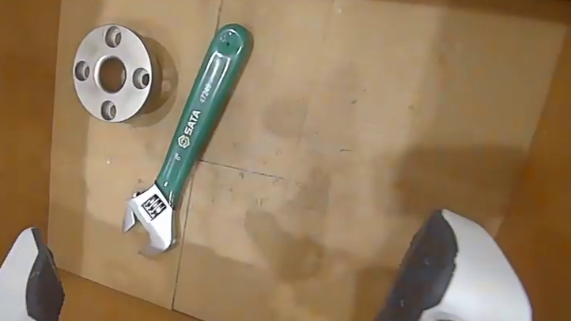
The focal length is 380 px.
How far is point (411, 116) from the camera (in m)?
0.196
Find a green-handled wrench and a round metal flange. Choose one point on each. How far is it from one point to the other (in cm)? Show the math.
Green-handled wrench: pixel (155, 205), depth ≈ 24.9 cm
Round metal flange: pixel (113, 66), depth ≈ 22.8 cm
Offset across the image ≈ 8.6 cm
Depth offset = 24.9 - 22.8 = 2.1 cm
Distance = sqrt(offset across the image^2 + depth offset^2) = sqrt(8.6^2 + 2.1^2) = 8.9 cm
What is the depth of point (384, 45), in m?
0.193
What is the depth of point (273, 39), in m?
0.212
